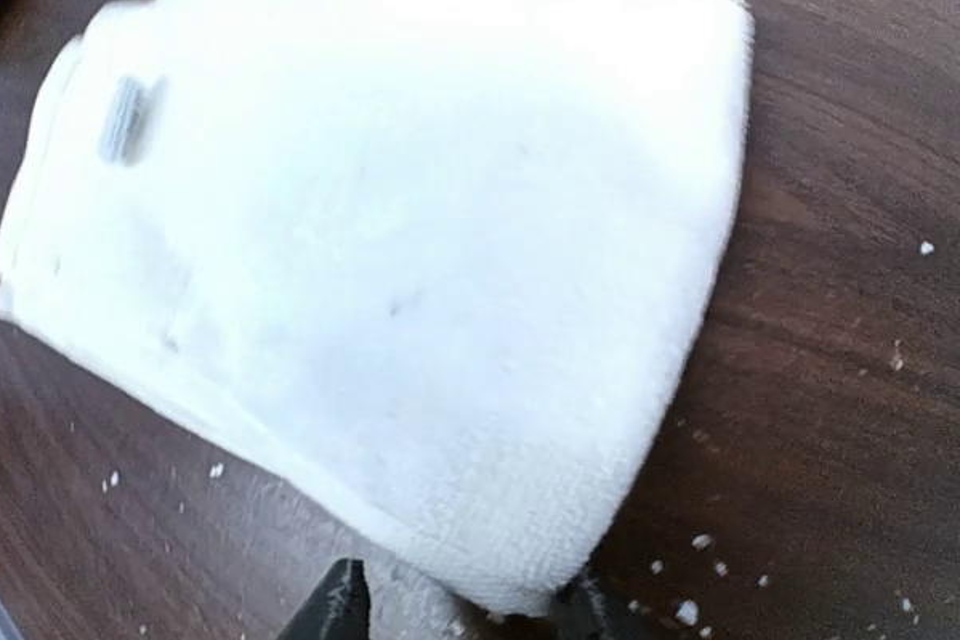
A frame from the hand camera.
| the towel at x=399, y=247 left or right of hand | Left |
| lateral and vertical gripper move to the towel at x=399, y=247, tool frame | Left 1.3 centimeters and up 5.1 centimeters |
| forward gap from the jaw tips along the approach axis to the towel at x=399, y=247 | 4.1 centimeters |
